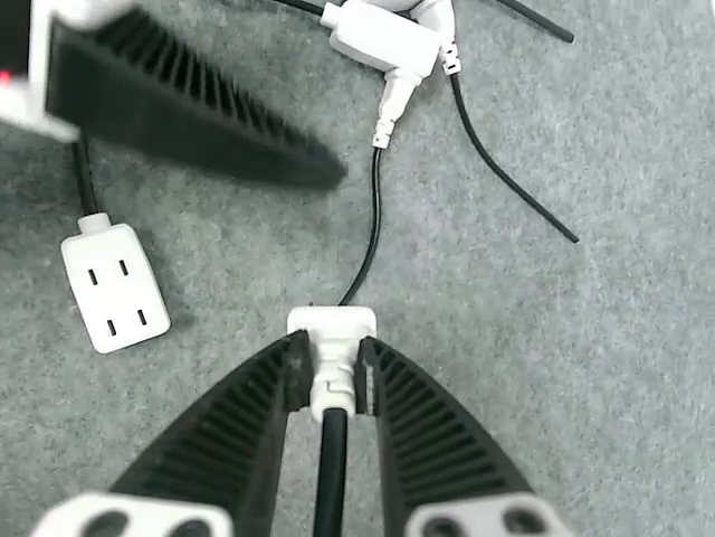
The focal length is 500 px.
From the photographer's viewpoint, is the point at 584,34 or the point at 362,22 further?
the point at 584,34

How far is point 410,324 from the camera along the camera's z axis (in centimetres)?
27.6

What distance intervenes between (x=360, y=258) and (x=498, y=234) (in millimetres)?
87

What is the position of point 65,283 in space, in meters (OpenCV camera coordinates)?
(-0.131, 0.006, 0.218)

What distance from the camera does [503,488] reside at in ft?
0.268

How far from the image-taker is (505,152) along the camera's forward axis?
11.56 inches

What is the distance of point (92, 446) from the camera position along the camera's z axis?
224mm

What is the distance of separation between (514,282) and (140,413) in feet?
0.691

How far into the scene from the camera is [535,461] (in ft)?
1.014

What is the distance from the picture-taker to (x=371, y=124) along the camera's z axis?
0.264 meters

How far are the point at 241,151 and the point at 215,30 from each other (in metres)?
0.150

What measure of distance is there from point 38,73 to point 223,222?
0.430 feet

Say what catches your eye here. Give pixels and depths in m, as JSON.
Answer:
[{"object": "white plug", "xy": [330, 375], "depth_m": 0.125}]

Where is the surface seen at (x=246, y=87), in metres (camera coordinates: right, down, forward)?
(-0.059, -0.086, 0.241)

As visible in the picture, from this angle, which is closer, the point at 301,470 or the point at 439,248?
the point at 301,470

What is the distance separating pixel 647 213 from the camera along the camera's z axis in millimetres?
334

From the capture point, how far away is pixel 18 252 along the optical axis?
21.2cm

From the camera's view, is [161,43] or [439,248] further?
[439,248]
